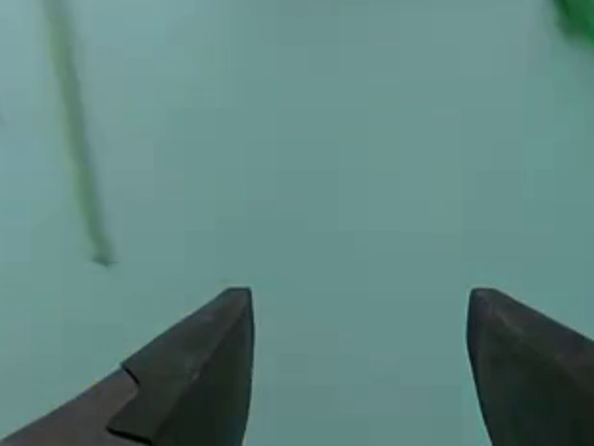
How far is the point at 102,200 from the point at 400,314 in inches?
4.87

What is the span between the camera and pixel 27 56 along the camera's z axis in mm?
276

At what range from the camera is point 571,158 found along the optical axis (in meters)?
0.28

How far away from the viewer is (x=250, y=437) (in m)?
0.21

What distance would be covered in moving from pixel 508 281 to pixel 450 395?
0.174ft

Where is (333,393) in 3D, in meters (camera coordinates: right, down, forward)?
(0.013, 0.060, 0.220)

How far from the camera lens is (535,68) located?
299mm

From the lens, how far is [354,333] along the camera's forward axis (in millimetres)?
230

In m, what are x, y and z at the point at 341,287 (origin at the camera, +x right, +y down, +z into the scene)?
(0.017, 0.025, 0.238)

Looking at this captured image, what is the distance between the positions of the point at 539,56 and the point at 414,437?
19.6 cm

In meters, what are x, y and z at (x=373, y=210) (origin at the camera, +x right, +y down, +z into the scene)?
(0.032, -0.005, 0.255)

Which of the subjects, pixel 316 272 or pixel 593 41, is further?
pixel 593 41

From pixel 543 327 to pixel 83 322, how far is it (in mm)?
178

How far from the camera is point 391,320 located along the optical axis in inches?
9.21

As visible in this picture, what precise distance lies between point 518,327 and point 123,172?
0.650 feet

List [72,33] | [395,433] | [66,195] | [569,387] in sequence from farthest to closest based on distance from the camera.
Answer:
[72,33] → [66,195] → [395,433] → [569,387]

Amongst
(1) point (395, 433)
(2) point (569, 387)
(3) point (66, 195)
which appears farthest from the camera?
(3) point (66, 195)

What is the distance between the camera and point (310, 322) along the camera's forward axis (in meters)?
0.23

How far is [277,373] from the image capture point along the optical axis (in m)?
0.22

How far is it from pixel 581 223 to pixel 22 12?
0.27 m

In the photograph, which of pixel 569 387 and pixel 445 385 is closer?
pixel 569 387

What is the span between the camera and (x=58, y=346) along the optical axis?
0.22 m

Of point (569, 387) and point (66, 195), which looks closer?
point (569, 387)
